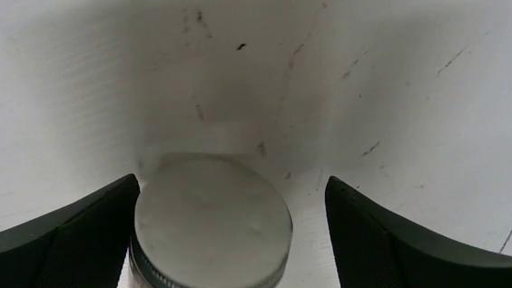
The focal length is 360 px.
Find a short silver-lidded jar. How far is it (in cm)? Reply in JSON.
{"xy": [211, 240], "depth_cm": 11.9}
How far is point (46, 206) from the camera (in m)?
0.16
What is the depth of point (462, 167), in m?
0.16
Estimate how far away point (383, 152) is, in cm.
15.0
